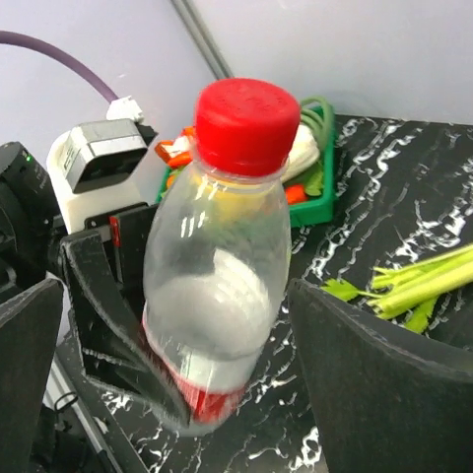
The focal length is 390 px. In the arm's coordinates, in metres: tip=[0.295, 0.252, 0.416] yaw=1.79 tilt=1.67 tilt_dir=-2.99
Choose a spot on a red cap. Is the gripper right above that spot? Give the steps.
Red cap: pixel (246, 117)
Going straight down, the gripper lands at: (200, 314)
Gap right in the image ~ 0.054 m
Gap up in the image ~ 0.006 m
Image right, in the arm's axes = (cos(yaw), sin(yaw)) = (cos(1.79), sin(1.79)) = (-0.217, 0.976)
Image up, in the arm's axes = (-sin(yaw), cos(yaw)) = (-0.976, -0.217)
Move = gap right * image right + gap up * image up = 0.054 * (-0.217, 0.976) + 0.006 * (-0.976, -0.217) = (-0.018, 0.051) m
Target = tip + move = (0.295, 0.252) + (-0.018, 0.051) = (0.277, 0.303) m
Distance to move = sqrt((-0.018)**2 + 0.051**2) = 0.054 m
Lined up (within 0.02 m)? 0.054 >= 0.02, so no
